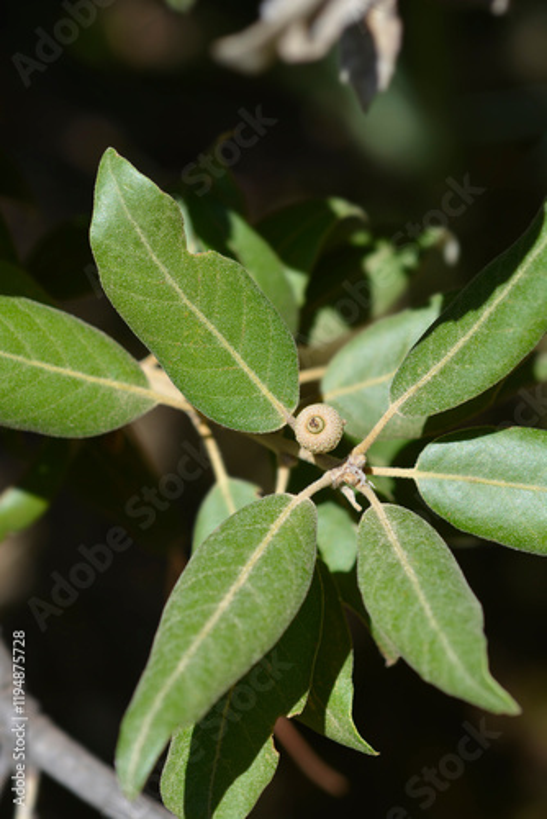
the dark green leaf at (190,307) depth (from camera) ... 228 mm
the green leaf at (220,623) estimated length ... 51 mm
